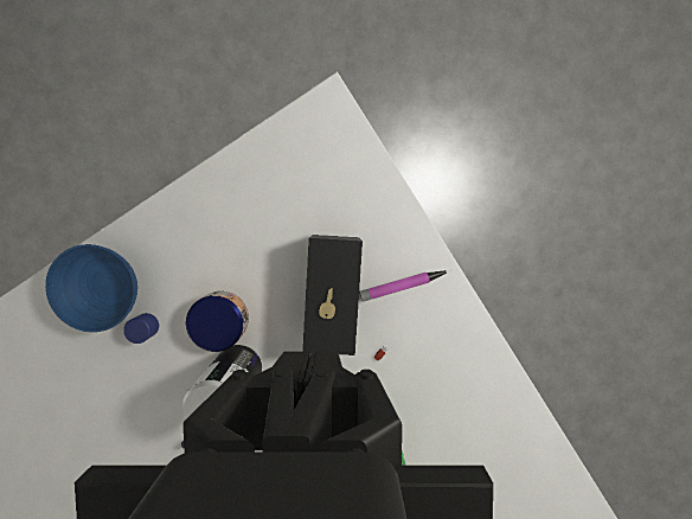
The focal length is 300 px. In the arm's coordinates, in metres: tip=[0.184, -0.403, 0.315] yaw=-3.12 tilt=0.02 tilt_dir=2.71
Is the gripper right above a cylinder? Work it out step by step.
Cylinder: at (141, 328)
Going straight down, the gripper lands at: (330, 264)
Error right in the image ≈ -0.283 m
Error up in the image ≈ -0.099 m
Image right, in the arm's axes = (cos(yaw), sin(yaw)) = (cos(-3.12), sin(-3.12)) = (-1.000, -0.022)
Image up, in the arm's axes = (-sin(yaw), cos(yaw)) = (0.022, -1.000)
Move = error right × image right + error up × image up = -0.283 × (-1.000, -0.022) + (-0.099) × (0.022, -1.000) = (0.281, 0.105) m
Goal = tip + move = (0.184, -0.403) + (0.281, 0.105) = (0.465, -0.298) m
Length of the move = √(0.281² + 0.105²) = 0.300 m
Lined up (within 0.02 m)? 0.300 ≥ 0.02, so no
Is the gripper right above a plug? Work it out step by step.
Plug: at (380, 353)
Going straight down, the gripper lands at: (330, 264)
Error right in the image ≈ 0.077 m
Error up in the image ≈ -0.152 m
Image right, in the arm's axes = (cos(yaw), sin(yaw)) = (cos(-3.12), sin(-3.12)) = (-1.000, -0.022)
Image up, in the arm's axes = (-sin(yaw), cos(yaw)) = (0.022, -1.000)
Move = error right × image right + error up × image up = 0.077 × (-1.000, -0.022) + (-0.152) × (0.022, -1.000) = (-0.080, 0.150) m
Goal = tip + move = (0.184, -0.403) + (-0.080, 0.150) = (0.104, -0.253) m
Length of the move = √((-0.080)² + 0.150²) = 0.170 m
Lined up (within 0.02 m)? 0.170 ≥ 0.02, so no
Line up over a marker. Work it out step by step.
Marker: at (401, 284)
Going straight down, the gripper lands at: (330, 264)
Error right in the image ≈ 0.105 m
Error up in the image ≈ -0.040 m
Image right, in the arm's axes = (cos(yaw), sin(yaw)) = (cos(-3.12), sin(-3.12)) = (-1.000, -0.022)
Image up, in the arm's axes = (-sin(yaw), cos(yaw)) = (0.022, -1.000)
Move = error right × image right + error up × image up = 0.105 × (-1.000, -0.022) + (-0.040) × (0.022, -1.000) = (-0.106, 0.038) m
Goal = tip + move = (0.184, -0.403) + (-0.106, 0.038) = (0.078, -0.365) m
Length of the move = √((-0.106)² + 0.038²) = 0.113 m
Lined up before moving (within 0.02 m)? 0.113 ≥ 0.02, so no
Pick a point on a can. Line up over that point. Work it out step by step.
Can: at (217, 321)
Going straight down, the gripper lands at: (330, 264)
Error right in the image ≈ -0.166 m
Error up in the image ≈ -0.086 m
Image right, in the arm's axes = (cos(yaw), sin(yaw)) = (cos(-3.12), sin(-3.12)) = (-1.000, -0.022)
Image up, in the arm's axes = (-sin(yaw), cos(yaw)) = (0.022, -1.000)
Move = error right × image right + error up × image up = -0.166 × (-1.000, -0.022) + (-0.086) × (0.022, -1.000) = (0.164, 0.090) m
Goal = tip + move = (0.184, -0.403) + (0.164, 0.090) = (0.348, -0.313) m
Length of the move = √(0.164² + 0.090²) = 0.187 m
Lined up before moving (within 0.02 m)? 0.187 ≥ 0.02, so no
